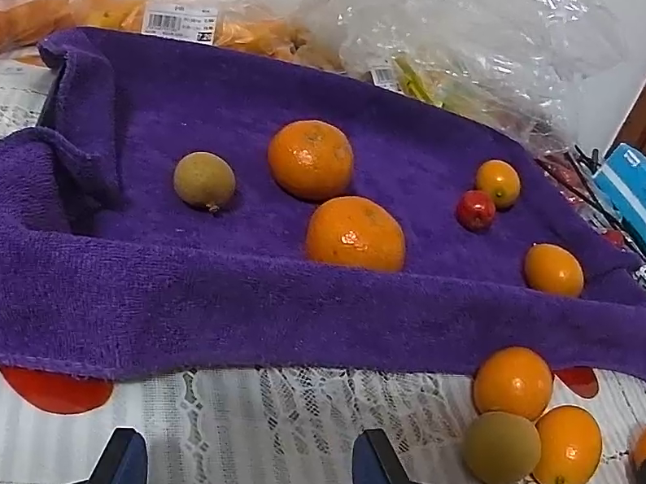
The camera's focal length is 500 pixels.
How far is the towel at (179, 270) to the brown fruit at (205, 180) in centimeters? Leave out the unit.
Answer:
7.7
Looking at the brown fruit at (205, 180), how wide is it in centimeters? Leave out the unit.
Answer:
2.7
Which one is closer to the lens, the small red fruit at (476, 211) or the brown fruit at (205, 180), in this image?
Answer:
brown fruit
